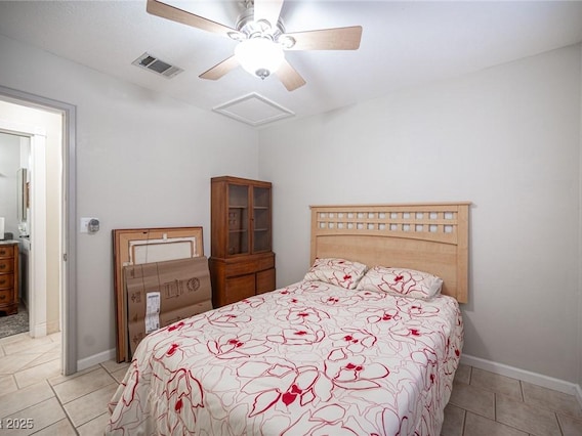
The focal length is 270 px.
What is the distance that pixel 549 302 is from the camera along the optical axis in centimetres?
198

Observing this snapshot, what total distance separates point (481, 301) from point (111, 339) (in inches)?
131

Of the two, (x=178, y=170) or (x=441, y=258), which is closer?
(x=441, y=258)

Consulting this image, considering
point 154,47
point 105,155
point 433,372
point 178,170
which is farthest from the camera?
point 178,170

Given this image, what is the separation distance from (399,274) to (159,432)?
1.98 m

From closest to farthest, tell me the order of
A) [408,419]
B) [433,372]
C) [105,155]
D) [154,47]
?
[408,419]
[433,372]
[154,47]
[105,155]

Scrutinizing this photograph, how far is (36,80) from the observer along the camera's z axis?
2.18 meters

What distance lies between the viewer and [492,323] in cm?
221

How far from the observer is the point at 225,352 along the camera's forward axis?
1404mm

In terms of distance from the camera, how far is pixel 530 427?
162 cm

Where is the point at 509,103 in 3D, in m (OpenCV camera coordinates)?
(1.79, -0.93, 2.14)

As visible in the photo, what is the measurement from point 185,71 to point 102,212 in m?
1.46

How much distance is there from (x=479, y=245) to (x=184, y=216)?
2935mm

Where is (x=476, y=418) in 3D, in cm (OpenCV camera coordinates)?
(121, 130, 172)

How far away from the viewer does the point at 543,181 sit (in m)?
1.99

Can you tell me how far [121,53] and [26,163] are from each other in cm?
298

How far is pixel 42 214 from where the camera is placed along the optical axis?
300 centimetres

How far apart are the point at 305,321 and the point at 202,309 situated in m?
1.57

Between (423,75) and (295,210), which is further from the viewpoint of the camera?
(295,210)

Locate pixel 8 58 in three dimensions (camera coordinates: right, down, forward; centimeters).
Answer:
(-202, -114, 206)

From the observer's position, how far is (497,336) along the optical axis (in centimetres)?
219

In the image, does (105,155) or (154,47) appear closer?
(154,47)

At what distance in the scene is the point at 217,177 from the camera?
3.29 meters
